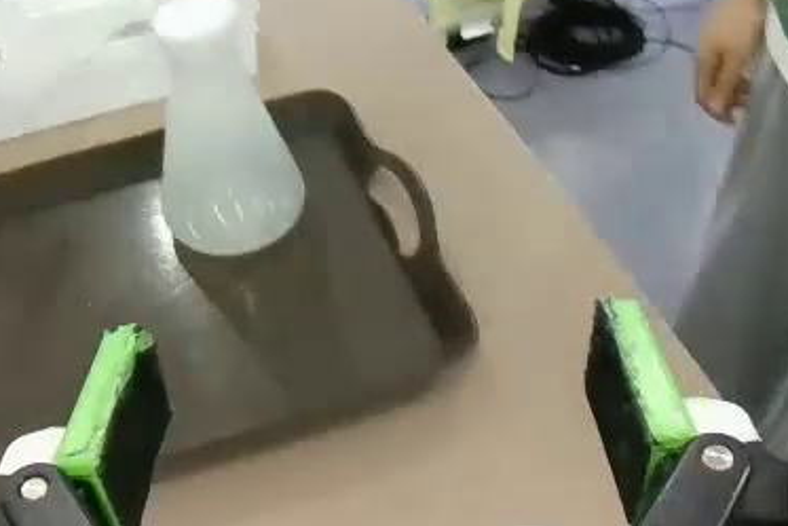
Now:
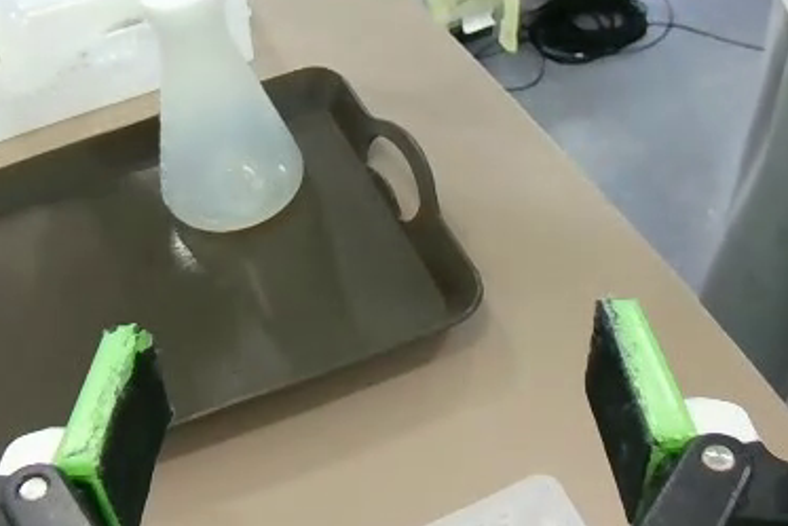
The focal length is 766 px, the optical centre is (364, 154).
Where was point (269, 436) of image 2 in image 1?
[261, 466]
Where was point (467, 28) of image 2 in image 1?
[466, 34]
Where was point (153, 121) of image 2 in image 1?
[155, 135]
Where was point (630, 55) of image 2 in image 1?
[625, 71]
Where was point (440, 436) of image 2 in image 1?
[428, 475]
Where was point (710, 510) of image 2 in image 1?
on the gripper
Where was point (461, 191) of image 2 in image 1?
[460, 227]
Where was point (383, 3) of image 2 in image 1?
[390, 23]
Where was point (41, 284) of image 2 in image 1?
[37, 295]
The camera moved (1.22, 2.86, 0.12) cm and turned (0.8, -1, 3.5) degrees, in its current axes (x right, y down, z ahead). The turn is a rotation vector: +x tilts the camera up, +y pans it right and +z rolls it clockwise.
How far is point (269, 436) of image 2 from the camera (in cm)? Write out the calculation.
Same point in image 1: (261, 466)
Lens distortion: too large to triangulate
Estimated depth ≈ 40.7 cm
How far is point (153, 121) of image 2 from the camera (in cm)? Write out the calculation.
Same point in image 1: (155, 135)
Lens distortion: small
Corrected for the turn = (155, 135) rotated by (-0.8, 1, -3.5) degrees = (169, 158)
Shift in y = 158 − 121 = 37 px
Pixels from centre = 158 − 154 = 4 px
Depth = (focal length × move down − pixels from centre × move ahead) ÷ shift = (766 × 2.86 − 4 × 0.12) ÷ 37 = (2190.76 − 0.48) ÷ 37 = 2190.28 ÷ 37 = 59.2 cm
